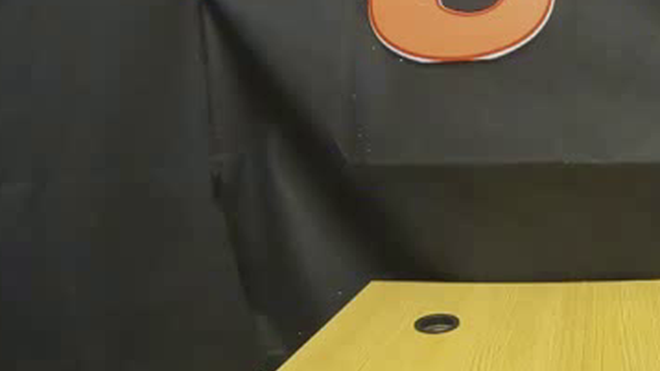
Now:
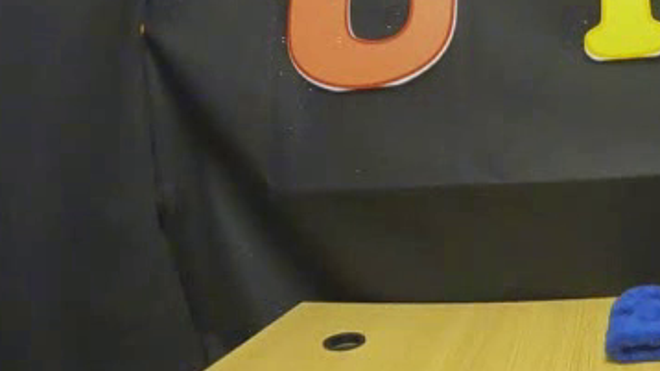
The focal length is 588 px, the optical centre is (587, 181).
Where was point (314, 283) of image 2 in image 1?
[379, 260]
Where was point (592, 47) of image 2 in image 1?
out of view
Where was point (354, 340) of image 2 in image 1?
[447, 322]
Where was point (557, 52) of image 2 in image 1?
[653, 35]
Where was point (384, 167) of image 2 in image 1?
[473, 142]
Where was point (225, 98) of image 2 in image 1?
[295, 66]
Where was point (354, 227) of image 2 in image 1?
[437, 204]
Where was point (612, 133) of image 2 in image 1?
out of view
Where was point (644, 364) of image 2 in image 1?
out of view
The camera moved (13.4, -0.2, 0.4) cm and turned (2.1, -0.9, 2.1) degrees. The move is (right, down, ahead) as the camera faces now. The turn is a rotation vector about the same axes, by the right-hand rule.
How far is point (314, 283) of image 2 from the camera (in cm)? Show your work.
Same point in image 1: (379, 260)
Lens distortion: too large to triangulate
Depth ≈ 79.4 cm
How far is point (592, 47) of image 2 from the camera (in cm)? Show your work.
Same point in image 1: out of view, so can't triangulate
Depth ≈ 73.2 cm
